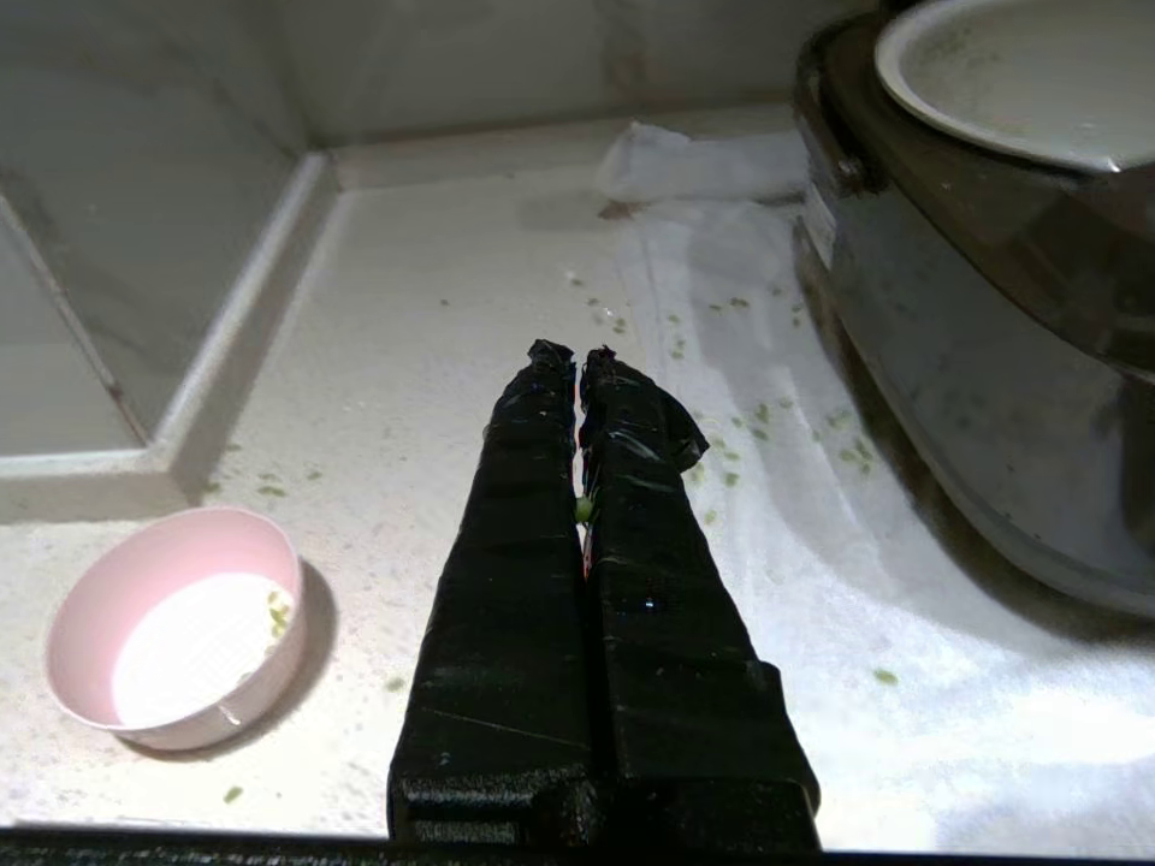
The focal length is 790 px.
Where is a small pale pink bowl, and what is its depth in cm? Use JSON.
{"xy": [206, 543], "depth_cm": 41.6}
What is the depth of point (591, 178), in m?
0.695
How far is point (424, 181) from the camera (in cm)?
74.2
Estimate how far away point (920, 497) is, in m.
0.399
